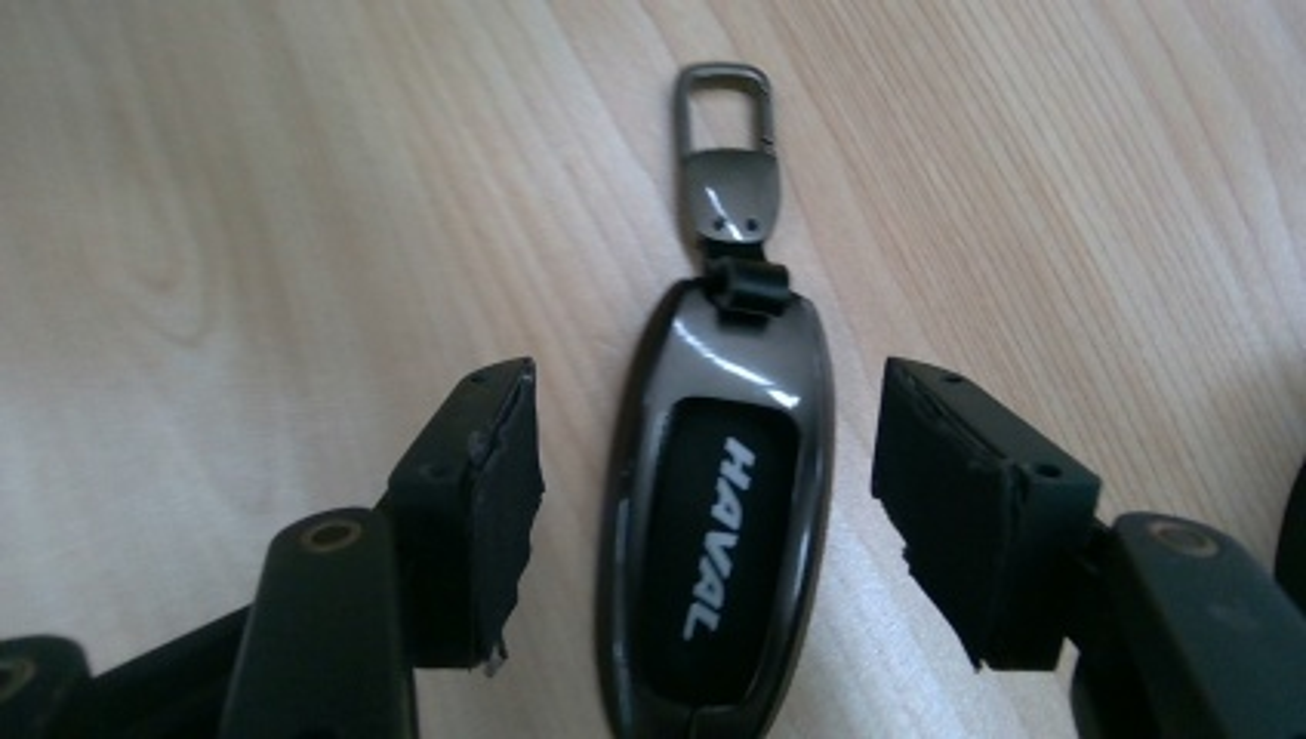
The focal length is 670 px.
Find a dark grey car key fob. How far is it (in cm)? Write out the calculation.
Location: (719, 484)
Edge pixels: (625, 394), (831, 415)
Apparent span = √((831 − 625)² + (415 − 394)²) = 207 px
Physical span ≈ 3.8 cm
Depth = focal length × physical span ÷ apparent span = 670 × 3.8 ÷ 207 = 12.3 cm
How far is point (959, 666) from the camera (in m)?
0.134
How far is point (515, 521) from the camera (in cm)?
8.4
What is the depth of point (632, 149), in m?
0.147
